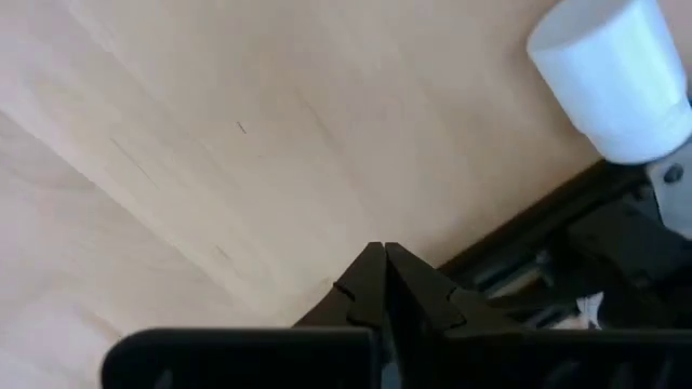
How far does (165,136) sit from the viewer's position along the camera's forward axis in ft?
0.49

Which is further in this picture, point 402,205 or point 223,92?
point 402,205

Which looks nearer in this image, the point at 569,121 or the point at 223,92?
the point at 223,92

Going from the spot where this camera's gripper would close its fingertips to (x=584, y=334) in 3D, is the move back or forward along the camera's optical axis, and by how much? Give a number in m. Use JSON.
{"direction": "back", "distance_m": 0.075}

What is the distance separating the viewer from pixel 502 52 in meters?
0.16

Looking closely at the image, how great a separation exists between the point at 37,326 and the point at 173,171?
11.9 centimetres

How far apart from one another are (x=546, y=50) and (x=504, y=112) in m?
0.04

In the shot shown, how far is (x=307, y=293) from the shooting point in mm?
202

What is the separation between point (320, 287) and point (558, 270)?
5.06 inches

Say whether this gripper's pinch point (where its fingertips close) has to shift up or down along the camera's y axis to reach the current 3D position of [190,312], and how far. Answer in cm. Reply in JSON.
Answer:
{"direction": "down", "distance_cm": 4.7}

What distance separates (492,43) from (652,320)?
0.440 feet

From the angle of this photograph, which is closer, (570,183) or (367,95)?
(367,95)

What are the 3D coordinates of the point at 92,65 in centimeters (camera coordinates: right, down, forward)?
(-9.7, -5.0, 13.2)

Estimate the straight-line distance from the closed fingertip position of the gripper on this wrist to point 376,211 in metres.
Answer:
0.08

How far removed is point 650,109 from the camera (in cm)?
14.4

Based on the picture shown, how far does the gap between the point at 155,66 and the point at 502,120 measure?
0.515ft

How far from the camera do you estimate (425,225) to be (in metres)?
0.20

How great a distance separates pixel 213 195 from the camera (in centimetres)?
16.5

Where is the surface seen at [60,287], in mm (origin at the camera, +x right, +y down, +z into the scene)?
(-144, 46, 174)

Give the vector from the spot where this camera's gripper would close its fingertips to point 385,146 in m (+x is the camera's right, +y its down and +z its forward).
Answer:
(0.008, -0.043, 0.059)

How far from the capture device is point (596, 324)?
6.38 inches

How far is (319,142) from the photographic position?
162mm

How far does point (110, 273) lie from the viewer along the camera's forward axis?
175 mm

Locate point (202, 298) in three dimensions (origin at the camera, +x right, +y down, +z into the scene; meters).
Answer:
(-0.080, 0.056, 0.192)

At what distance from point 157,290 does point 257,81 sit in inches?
4.83
